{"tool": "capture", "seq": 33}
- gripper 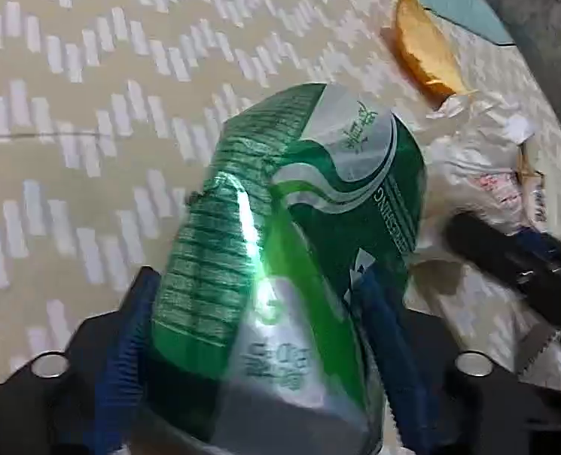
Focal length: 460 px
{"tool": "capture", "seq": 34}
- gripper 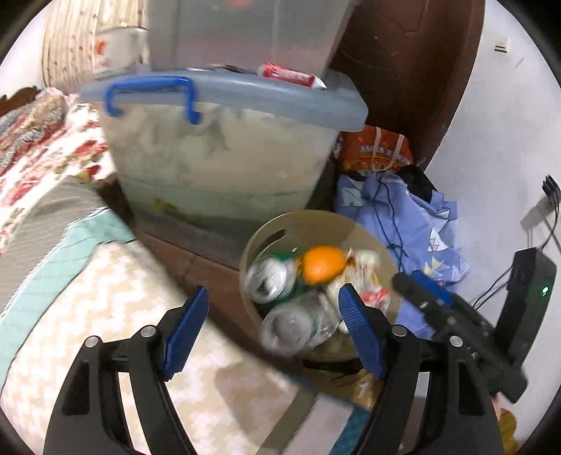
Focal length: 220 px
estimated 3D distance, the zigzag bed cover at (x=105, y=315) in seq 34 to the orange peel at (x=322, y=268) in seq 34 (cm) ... 27.6
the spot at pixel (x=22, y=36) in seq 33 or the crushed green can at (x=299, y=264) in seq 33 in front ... crushed green can at (x=299, y=264) in seq 33
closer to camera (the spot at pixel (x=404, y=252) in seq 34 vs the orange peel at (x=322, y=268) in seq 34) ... orange peel at (x=322, y=268) in seq 34
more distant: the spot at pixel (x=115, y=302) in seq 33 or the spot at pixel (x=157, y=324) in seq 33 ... spot at pixel (x=115, y=302) in seq 33
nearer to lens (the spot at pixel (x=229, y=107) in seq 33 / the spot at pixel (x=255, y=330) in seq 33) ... spot at pixel (x=255, y=330) in seq 33
